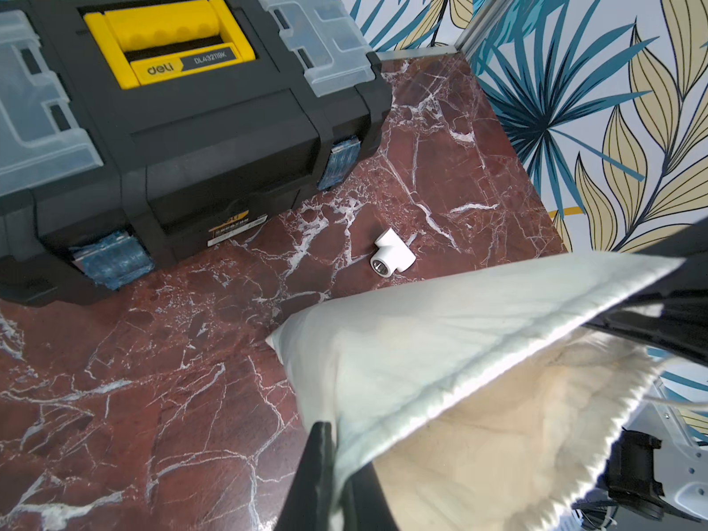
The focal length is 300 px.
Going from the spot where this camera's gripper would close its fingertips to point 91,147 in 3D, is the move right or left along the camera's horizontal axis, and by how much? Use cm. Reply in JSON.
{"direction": "left", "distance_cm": 18.4}

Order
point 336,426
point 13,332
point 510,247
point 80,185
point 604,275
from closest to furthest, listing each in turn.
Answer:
point 336,426 → point 604,275 → point 80,185 → point 13,332 → point 510,247

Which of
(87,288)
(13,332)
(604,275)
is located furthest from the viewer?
(13,332)

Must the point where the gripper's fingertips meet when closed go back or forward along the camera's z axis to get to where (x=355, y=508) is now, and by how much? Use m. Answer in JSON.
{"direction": "back", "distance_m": 0.034}

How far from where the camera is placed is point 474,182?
24.47 inches

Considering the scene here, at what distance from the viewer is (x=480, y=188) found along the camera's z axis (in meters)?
0.623

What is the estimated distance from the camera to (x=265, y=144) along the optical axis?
0.882 feet

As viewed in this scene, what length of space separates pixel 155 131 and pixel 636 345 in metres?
0.319

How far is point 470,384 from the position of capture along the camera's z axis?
0.081 meters

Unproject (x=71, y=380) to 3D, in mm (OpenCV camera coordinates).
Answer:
(-305, 116, 298)

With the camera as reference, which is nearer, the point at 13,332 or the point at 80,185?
the point at 80,185

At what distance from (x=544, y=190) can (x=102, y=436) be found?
900mm

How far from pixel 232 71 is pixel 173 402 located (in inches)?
13.23

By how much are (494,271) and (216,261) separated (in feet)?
1.151

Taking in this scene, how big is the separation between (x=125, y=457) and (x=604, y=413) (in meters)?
0.409

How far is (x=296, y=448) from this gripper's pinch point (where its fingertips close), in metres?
0.325

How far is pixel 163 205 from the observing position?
0.777ft

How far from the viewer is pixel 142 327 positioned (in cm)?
33.6

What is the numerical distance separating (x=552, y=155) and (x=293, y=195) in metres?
0.619

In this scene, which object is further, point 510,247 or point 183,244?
point 510,247

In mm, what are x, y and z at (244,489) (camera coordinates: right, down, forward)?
(-127, 242, 336)

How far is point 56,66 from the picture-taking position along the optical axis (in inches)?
8.16

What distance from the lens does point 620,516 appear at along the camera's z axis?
1.663 ft

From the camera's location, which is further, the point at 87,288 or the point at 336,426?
the point at 87,288

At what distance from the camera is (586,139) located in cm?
63.4

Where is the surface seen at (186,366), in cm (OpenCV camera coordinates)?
(-20.1, 11.3, 34.4)

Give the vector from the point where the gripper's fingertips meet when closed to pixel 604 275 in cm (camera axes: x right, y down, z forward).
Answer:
(10.0, -4.7, 2.3)
